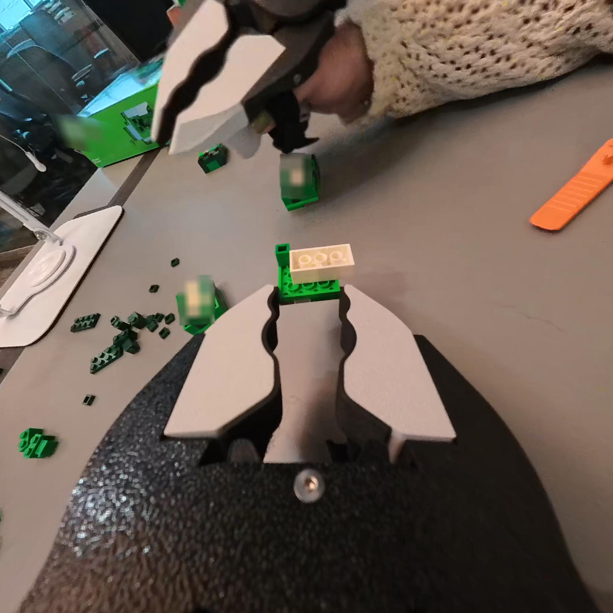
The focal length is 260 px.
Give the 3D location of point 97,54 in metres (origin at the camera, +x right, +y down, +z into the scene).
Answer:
(-2.223, -2.682, 2.740)

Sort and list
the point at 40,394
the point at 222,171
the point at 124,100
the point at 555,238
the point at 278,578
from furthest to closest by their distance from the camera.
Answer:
the point at 124,100
the point at 222,171
the point at 40,394
the point at 555,238
the point at 278,578

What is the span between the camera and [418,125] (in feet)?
0.790

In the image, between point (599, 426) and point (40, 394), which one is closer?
point (599, 426)

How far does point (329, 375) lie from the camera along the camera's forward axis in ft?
0.506

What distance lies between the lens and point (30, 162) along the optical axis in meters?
2.224

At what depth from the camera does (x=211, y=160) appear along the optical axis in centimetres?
33.5

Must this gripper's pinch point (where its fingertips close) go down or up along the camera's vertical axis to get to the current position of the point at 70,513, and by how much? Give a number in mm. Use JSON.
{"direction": "down", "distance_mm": 48}

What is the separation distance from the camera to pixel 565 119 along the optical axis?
0.607 feet

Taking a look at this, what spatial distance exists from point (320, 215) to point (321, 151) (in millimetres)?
100

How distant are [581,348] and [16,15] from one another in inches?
241.37

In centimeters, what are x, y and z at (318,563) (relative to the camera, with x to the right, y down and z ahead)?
(0.2, 4.0, 4.1)

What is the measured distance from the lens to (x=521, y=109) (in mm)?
205

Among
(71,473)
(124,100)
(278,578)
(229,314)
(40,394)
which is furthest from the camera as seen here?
(124,100)

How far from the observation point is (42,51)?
244.1cm

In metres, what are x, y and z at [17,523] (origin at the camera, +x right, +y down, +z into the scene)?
(-0.202, 0.151, 0.179)

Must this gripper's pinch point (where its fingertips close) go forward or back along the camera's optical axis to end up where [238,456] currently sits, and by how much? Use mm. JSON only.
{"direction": "back", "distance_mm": 87}

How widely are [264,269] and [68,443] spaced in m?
0.203

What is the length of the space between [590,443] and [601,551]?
0.115 ft

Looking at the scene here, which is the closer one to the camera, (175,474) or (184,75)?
(175,474)

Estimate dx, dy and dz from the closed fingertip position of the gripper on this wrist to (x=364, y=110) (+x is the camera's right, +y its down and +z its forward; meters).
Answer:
(0.051, -0.167, 0.087)

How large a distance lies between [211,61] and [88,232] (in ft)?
1.114

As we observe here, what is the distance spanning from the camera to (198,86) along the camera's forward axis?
0.169 meters

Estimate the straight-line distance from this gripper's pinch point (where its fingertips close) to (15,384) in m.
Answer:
0.331

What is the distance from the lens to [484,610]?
37 mm

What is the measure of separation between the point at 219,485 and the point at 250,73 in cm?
20.2

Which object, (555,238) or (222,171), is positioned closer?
(555,238)
